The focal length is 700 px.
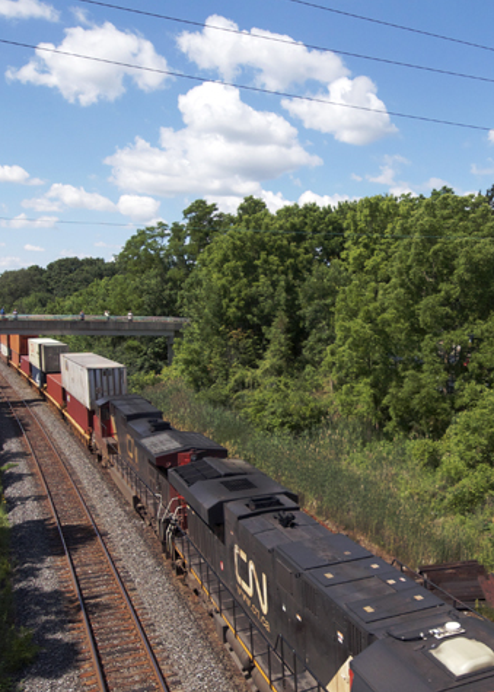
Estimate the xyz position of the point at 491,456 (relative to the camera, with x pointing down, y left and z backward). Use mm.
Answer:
(3888, -8686, -23548)

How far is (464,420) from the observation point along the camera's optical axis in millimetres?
24735

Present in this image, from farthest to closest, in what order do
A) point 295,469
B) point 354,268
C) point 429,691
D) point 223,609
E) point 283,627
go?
1. point 354,268
2. point 295,469
3. point 223,609
4. point 283,627
5. point 429,691

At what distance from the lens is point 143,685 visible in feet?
43.1

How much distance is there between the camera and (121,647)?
14.7 meters

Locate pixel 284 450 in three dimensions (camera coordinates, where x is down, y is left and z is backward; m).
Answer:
(4.60, -1.68, -29.94)

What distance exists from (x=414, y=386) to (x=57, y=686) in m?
19.8

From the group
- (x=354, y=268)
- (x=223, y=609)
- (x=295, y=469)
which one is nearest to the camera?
(x=223, y=609)

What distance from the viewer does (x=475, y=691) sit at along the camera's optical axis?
255 inches

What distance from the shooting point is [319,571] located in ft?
34.7

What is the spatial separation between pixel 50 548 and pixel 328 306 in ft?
98.6

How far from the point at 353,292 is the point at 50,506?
61.1ft

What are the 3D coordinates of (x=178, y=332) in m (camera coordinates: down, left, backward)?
(-0.81, 5.80, -64.36)

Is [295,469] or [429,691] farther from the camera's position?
[295,469]

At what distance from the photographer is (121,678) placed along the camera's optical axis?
13476 millimetres

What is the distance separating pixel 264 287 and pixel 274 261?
221 centimetres

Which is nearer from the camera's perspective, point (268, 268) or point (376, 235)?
point (376, 235)

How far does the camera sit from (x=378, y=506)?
21.4 meters

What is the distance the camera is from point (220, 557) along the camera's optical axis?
15107 mm

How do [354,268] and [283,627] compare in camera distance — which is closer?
[283,627]

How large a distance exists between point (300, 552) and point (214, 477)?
574 centimetres

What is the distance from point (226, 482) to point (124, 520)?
857 centimetres

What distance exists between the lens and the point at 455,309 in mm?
28730
